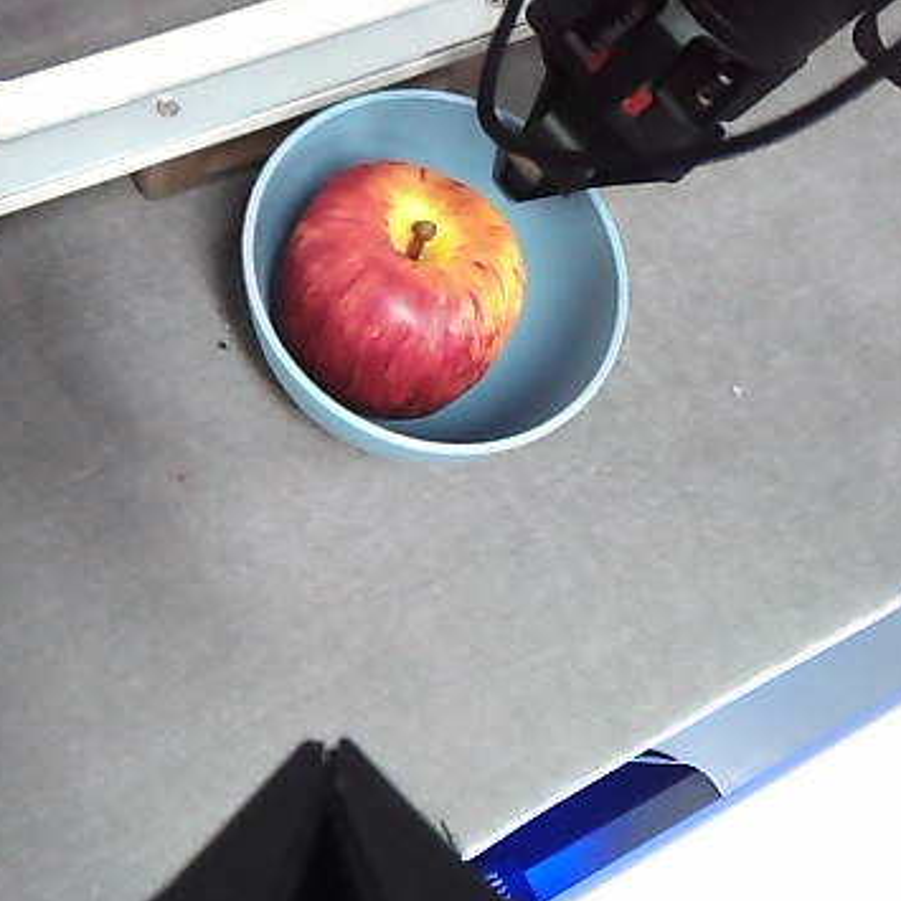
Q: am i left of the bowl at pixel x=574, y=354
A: Yes.
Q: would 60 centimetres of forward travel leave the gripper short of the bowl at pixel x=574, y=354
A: No.
